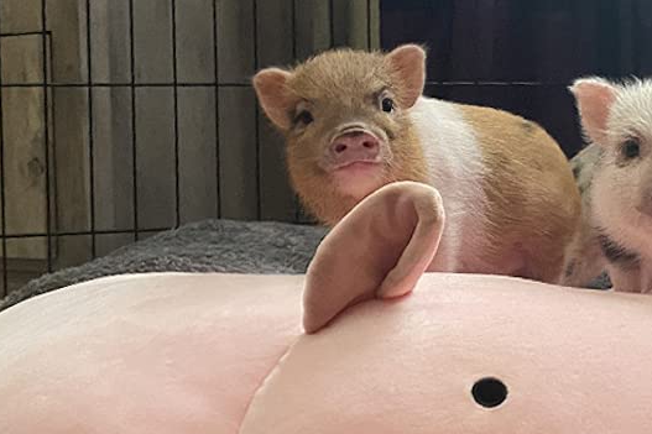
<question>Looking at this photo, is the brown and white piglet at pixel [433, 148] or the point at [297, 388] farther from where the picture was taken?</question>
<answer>That would be the brown and white piglet at pixel [433, 148].</answer>
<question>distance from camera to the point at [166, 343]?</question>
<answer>Close to 89.7 centimeters.</answer>
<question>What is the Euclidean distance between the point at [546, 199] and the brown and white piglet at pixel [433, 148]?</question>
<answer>I'd say 10.3 centimeters.</answer>
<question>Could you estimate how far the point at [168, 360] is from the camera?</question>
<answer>Its depth is about 88.7 centimeters.</answer>
